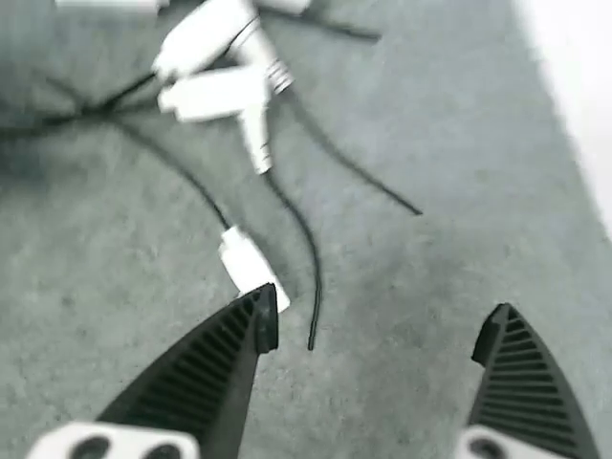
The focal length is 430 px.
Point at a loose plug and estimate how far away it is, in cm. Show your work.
Location: (246, 261)
Opposite edges: (234, 282), (267, 262)
Span in pixels = sqrt((267 - 234)**2 + (282 - 262)**2) = 39 px
Actual span ~ 2.4 cm
Distance from the camera = focal length * actual span / span in pixels = 430 * 2.4 / 39 = 26.5 cm
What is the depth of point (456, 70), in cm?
31.0
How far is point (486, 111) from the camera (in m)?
0.321
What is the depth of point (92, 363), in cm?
25.0
